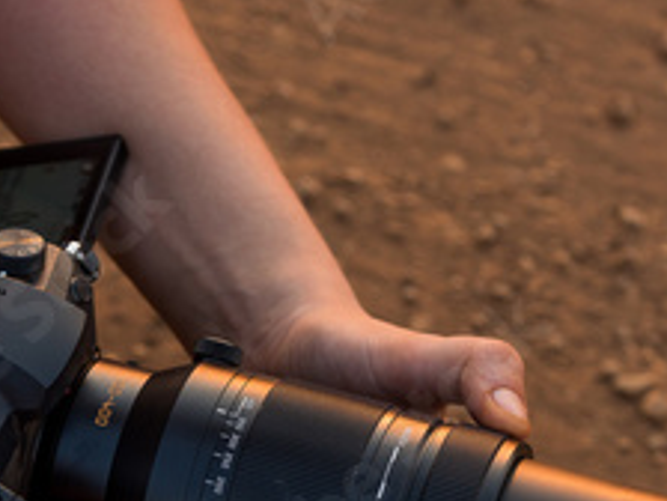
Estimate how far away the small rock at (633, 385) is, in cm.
260.2
